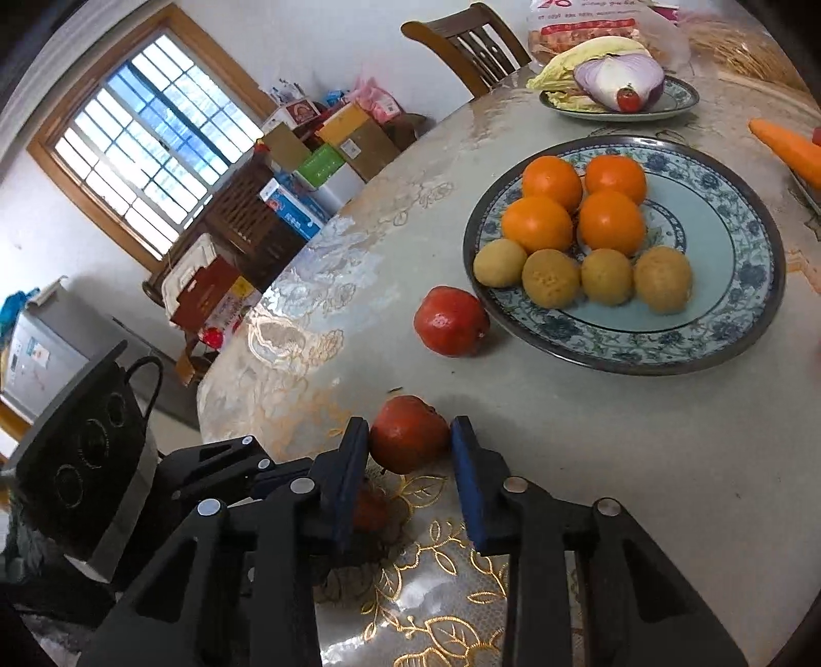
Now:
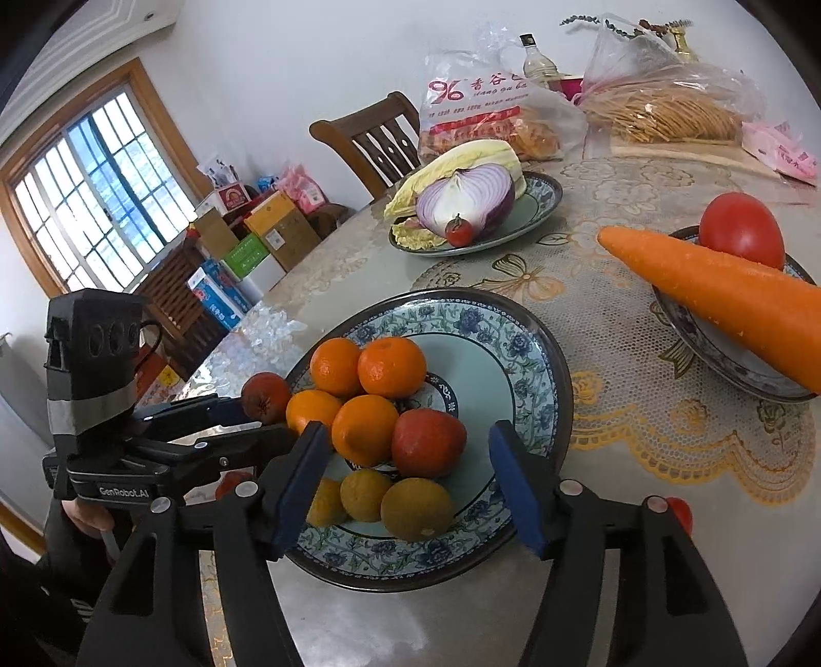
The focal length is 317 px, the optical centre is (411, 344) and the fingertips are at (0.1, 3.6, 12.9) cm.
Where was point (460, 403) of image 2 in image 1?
[678, 218]
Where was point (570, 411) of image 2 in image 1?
[774, 228]
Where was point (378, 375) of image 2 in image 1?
[611, 181]
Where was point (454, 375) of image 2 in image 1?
[661, 199]
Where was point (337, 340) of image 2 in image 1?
[553, 158]
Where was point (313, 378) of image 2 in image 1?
[526, 192]
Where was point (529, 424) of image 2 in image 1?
[742, 234]
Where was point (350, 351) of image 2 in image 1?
[569, 168]
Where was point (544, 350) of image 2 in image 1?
[733, 185]
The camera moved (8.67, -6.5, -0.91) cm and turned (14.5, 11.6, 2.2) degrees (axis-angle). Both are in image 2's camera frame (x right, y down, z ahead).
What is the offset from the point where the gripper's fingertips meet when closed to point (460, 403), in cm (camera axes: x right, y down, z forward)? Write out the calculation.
Match in image 1: (678, 218)
Lens distortion: too large to triangulate
Estimated depth ≈ 15.4 cm
Right of the camera = (x − centre x) × depth ÷ focal length = (460 − 411) × 15.4 ÷ 317 = 2.4 cm
Down from the camera = (y − centre y) × depth ÷ focal length = (403 − 344) × 15.4 ÷ 317 = 2.9 cm
From the fingertips = (right, down, depth) − fingertips = (2.4, 2.9, 15.4) − (0.1, 3.6, 12.9) = (2.3, -0.7, 2.5) cm
Between the fingers? no
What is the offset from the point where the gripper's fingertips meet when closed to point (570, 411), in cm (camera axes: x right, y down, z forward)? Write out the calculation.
Match in image 1: (774, 228)
Lens distortion: too large to triangulate
Estimated depth ≈ 11.0 cm
Right of the camera ≈ 6.2 cm
Down from the camera ≈ 2.6 cm
From the fingertips = (right, down, depth) − fingertips = (6.2, 2.6, 11.0) − (0.1, 3.6, 12.9) = (6.1, -1.0, -1.9) cm
Between the fingers? no
